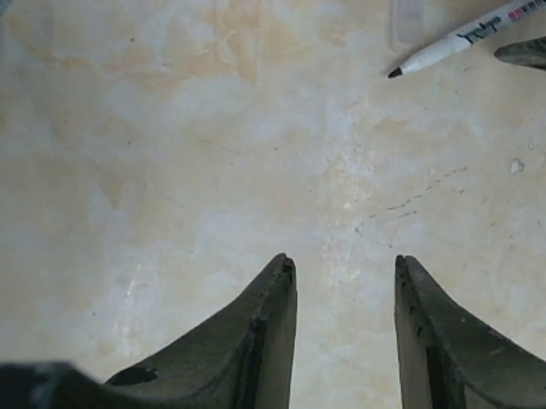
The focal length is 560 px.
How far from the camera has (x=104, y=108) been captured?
0.772ft

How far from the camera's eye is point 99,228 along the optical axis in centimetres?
24.5

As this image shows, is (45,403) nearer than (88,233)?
Yes

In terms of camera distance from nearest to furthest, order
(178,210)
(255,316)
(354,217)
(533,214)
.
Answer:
(255,316) < (178,210) < (354,217) < (533,214)

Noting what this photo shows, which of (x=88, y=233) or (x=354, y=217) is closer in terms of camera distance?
(x=88, y=233)

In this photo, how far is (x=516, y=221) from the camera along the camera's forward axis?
0.298m

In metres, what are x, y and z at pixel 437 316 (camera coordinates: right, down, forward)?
(0.029, 0.020, 0.098)

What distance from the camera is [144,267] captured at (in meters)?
0.253

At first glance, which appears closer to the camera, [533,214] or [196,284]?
[196,284]

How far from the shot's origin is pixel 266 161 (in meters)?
0.256

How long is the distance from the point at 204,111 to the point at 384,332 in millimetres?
146

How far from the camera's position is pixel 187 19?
23.6cm

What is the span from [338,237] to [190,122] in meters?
0.089

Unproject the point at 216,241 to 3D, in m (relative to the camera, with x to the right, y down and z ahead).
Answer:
(-0.025, 0.017, 0.259)

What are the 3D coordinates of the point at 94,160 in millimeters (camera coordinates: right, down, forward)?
(-72, -18, 239)

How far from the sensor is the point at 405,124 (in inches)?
10.60

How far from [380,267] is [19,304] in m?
0.163

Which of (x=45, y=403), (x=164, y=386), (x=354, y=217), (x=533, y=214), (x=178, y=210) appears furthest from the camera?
(x=533, y=214)

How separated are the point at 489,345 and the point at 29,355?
21.7 cm

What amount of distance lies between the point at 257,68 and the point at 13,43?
0.094m

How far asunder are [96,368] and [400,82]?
0.190 meters

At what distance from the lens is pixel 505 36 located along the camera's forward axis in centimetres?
27.2

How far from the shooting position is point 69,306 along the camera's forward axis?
0.249 m
